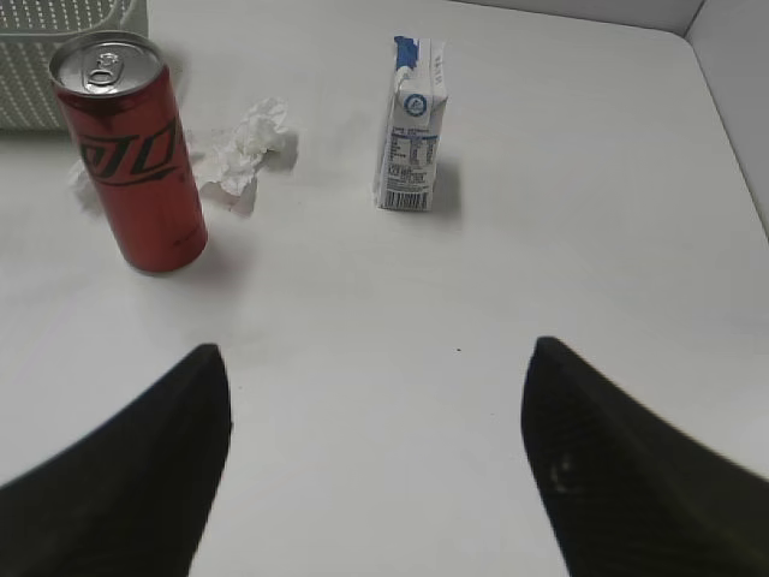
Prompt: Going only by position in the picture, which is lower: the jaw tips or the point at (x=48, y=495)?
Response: the point at (x=48, y=495)

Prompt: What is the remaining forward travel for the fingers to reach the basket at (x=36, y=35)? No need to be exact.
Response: 31 centimeters

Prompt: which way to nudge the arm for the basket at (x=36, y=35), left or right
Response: left

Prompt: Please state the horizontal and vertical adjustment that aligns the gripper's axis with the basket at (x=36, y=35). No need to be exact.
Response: 21 centimeters left, 5 centimeters up

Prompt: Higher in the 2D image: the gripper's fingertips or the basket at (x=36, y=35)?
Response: the basket at (x=36, y=35)

